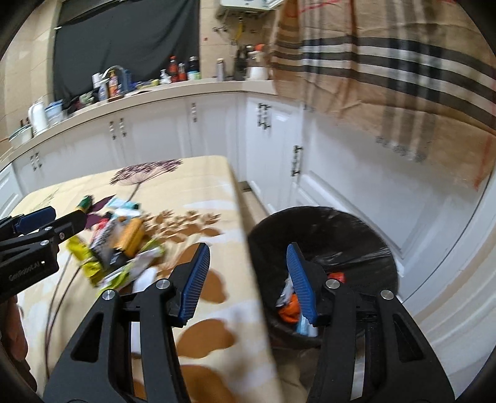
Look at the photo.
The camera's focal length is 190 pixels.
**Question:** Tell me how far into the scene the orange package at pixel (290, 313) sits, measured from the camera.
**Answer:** About 29.2 cm

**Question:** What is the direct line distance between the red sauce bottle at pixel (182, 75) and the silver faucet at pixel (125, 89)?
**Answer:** About 50.0 cm

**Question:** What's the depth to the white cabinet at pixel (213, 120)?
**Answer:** About 105.6 cm

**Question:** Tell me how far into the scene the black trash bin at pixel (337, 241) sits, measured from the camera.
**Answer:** About 37.4 cm

